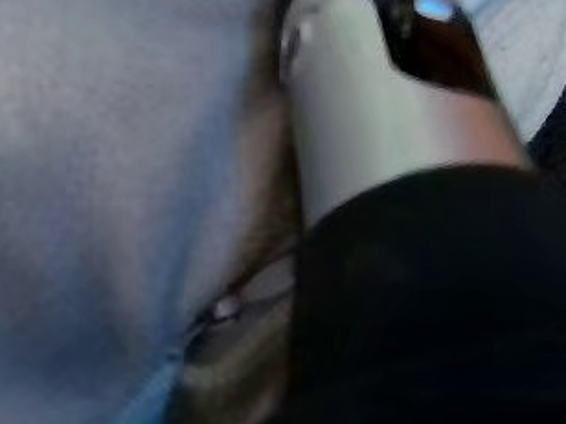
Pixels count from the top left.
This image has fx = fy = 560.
The depth of the spot at (107, 107) is 7.9 centimetres.
The depth of the spot at (190, 65) is 8.3 centimetres.
The depth of the spot at (239, 103) is 8.3 centimetres.
The depth of the spot at (149, 17) is 8.4 centimetres.
The depth of the spot at (111, 11) is 8.3 centimetres.
The depth of the spot at (72, 234) is 7.5 centimetres.
The spot at (149, 17) lies at a distance from the spot at (232, 164) of about 2.5 centimetres.
